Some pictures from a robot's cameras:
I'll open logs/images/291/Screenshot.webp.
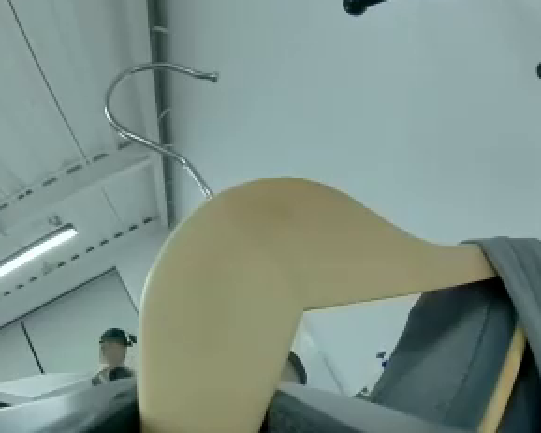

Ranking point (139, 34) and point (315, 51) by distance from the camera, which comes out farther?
point (139, 34)
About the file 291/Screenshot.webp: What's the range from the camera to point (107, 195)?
8.6 feet
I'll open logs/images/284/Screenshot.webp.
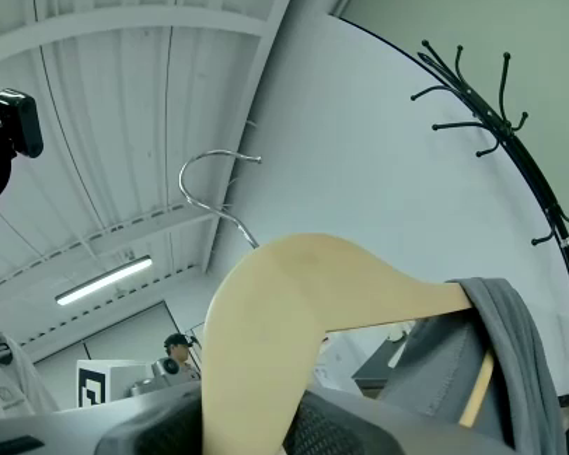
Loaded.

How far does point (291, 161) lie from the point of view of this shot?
5.4 feet
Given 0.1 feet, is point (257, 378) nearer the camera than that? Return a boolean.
false
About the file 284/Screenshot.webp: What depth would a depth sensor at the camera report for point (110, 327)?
8.8 feet
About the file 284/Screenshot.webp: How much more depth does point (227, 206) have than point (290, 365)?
8.3 feet
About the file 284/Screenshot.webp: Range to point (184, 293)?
11.5 feet
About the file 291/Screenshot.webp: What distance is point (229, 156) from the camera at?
4.8 feet
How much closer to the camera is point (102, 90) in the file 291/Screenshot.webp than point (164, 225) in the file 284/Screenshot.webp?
1.9 feet
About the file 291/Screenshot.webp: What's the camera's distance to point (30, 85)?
3.8 feet
